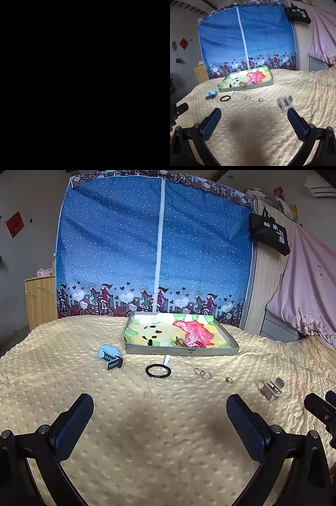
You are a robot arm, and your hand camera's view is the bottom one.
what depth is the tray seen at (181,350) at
approximately 43.4 cm

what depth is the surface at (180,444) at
approximately 20.0 cm

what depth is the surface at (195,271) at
approximately 103.5 cm

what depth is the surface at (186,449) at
approximately 19.4 cm

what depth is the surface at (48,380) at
approximately 25.4 cm

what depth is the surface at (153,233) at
approximately 91.3 cm

